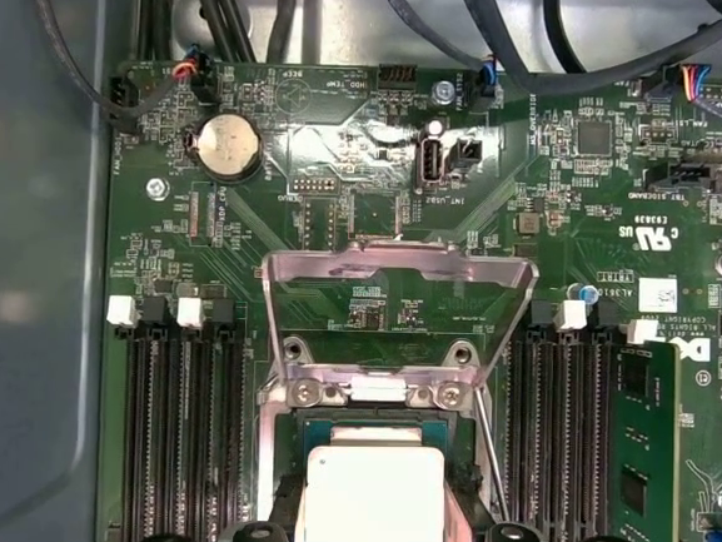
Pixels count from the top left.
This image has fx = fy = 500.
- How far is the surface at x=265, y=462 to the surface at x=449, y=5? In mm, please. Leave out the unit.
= 176
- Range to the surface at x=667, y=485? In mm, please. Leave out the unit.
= 135
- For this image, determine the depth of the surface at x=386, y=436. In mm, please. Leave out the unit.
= 154
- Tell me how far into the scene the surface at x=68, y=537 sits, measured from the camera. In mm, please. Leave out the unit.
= 144
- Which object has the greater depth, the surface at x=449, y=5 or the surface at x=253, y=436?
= surface at x=449, y=5
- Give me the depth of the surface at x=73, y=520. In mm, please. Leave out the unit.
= 146
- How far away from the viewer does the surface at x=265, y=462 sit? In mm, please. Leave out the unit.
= 158
